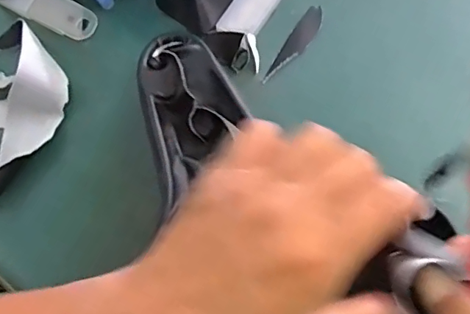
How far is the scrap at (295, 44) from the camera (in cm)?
33.9
